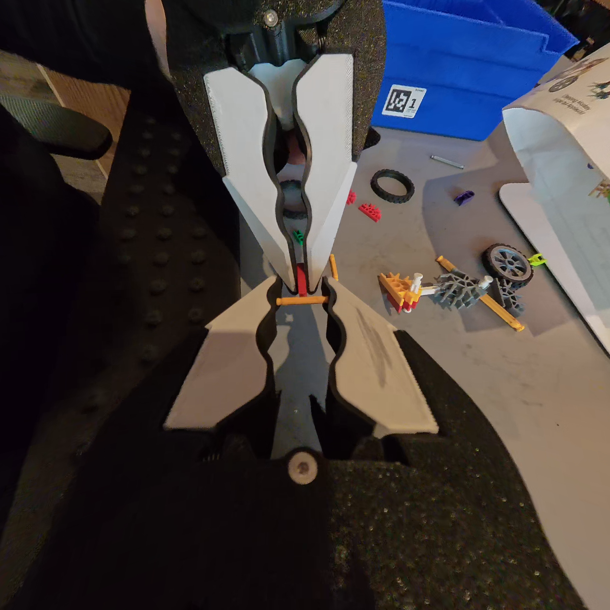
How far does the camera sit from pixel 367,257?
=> Around 22.3 cm.
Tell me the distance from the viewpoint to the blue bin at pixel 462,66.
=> Maybe 25.9 cm.
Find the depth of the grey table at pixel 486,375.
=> The grey table at pixel 486,375 sits about 18.9 cm away.
